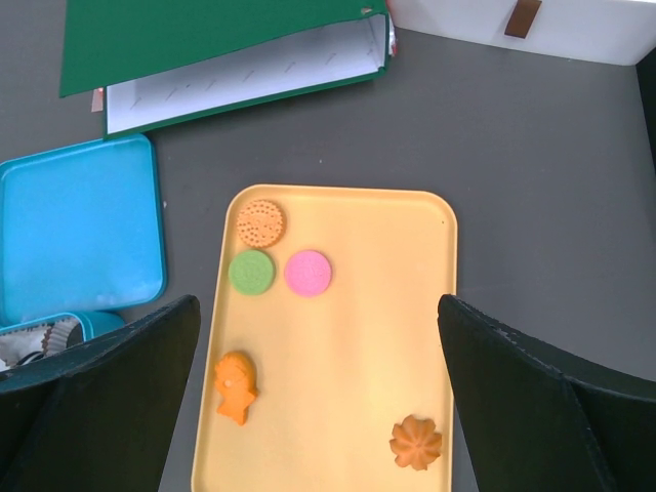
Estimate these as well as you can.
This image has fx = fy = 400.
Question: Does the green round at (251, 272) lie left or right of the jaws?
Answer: Pretty sure it's left.

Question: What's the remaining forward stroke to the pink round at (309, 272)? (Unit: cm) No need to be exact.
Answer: 15 centimeters in the pointing direction.

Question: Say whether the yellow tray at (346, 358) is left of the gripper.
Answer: No

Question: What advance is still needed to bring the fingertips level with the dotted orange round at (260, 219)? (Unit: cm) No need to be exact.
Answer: The dotted orange round at (260, 219): 19 centimeters.

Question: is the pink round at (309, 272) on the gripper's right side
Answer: No

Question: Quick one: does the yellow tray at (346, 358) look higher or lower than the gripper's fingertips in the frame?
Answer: In the frame, the yellow tray at (346, 358) appears lower than the gripper's fingertips.

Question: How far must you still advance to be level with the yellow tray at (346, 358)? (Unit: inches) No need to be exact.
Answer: 3 inches forward.

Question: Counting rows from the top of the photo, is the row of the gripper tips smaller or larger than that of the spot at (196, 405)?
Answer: The row number is smaller for the gripper tips.

